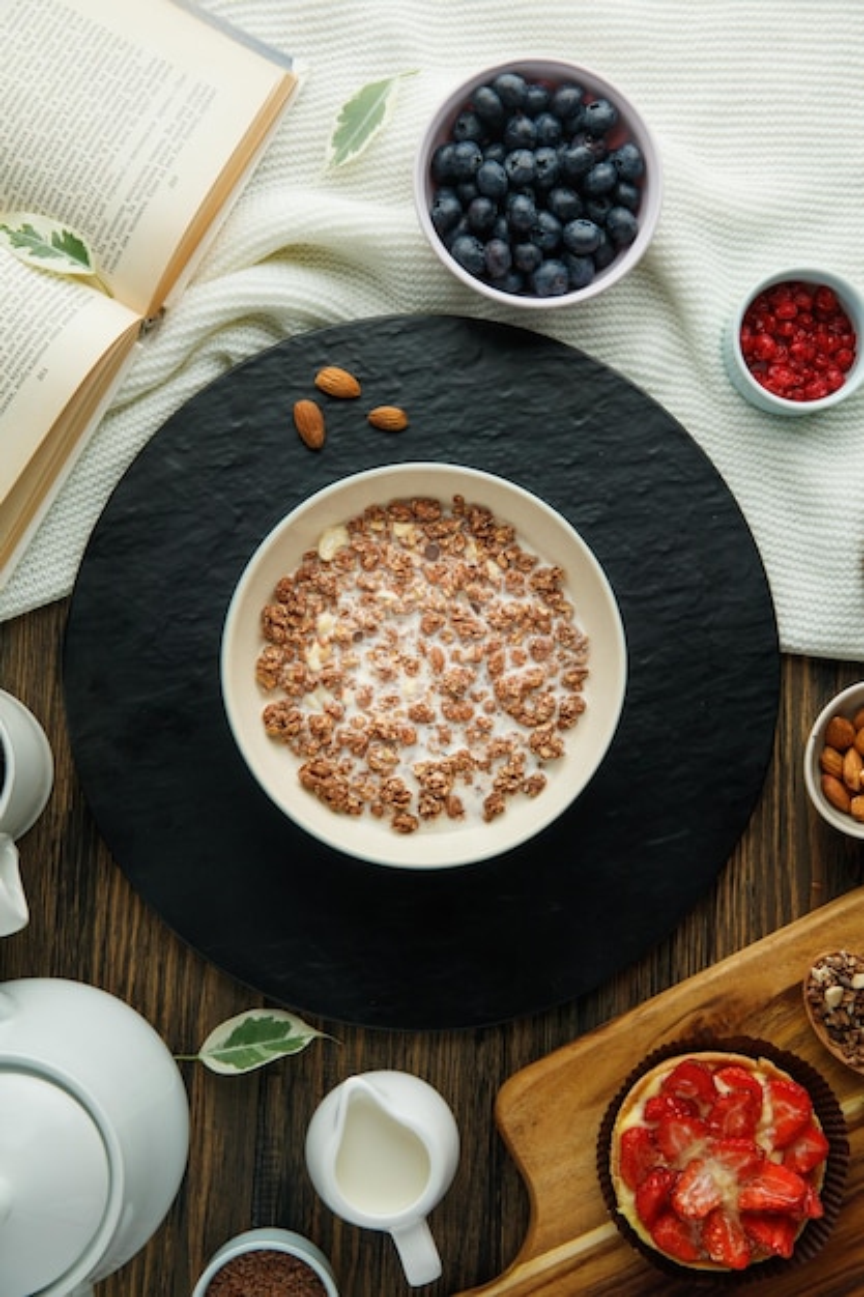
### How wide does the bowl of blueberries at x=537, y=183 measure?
~0.11 meters

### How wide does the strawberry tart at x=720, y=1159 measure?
~0.10 meters

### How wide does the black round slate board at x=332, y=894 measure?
~0.30 meters

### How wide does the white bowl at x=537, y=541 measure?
~0.17 meters

